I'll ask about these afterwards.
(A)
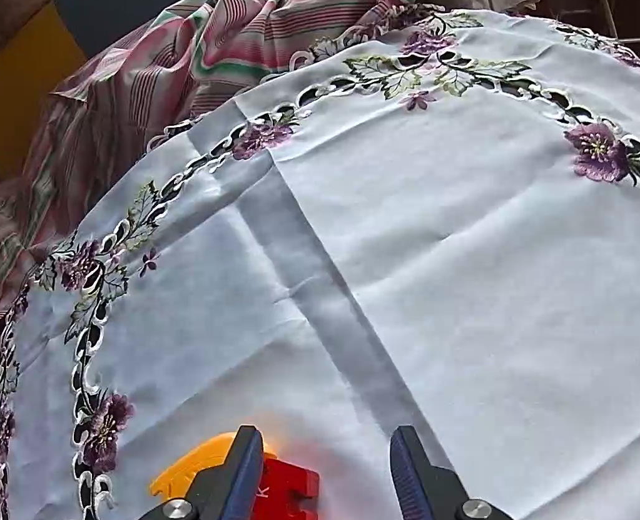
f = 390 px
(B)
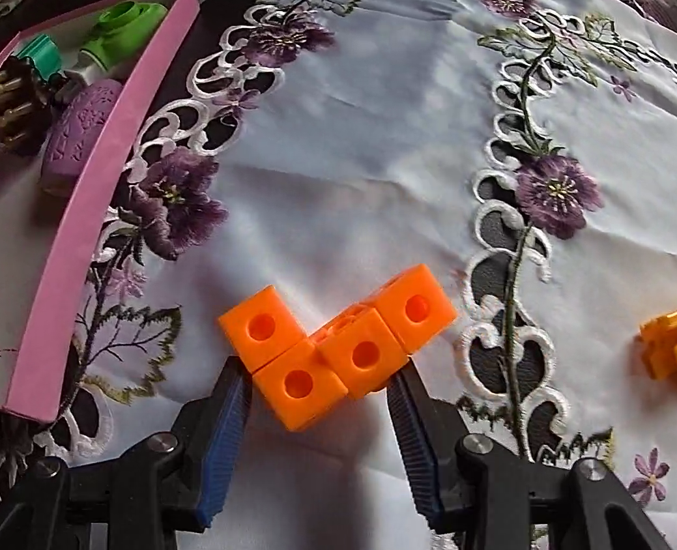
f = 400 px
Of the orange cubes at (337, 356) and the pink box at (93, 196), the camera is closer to the orange cubes.
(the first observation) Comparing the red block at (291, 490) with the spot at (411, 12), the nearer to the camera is the red block at (291, 490).
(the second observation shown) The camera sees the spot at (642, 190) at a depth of 7 inches.
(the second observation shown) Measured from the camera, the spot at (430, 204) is 7 inches away.
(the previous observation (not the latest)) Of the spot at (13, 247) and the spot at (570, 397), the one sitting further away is the spot at (13, 247).
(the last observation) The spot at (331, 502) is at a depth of 5 inches.
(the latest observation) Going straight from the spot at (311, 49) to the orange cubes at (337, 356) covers 8 inches.
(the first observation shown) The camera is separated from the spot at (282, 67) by 16 inches.
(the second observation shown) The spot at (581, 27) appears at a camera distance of 10 inches.
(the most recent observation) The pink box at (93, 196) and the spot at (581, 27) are 15 inches apart.
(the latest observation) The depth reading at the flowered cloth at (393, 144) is 7 inches.
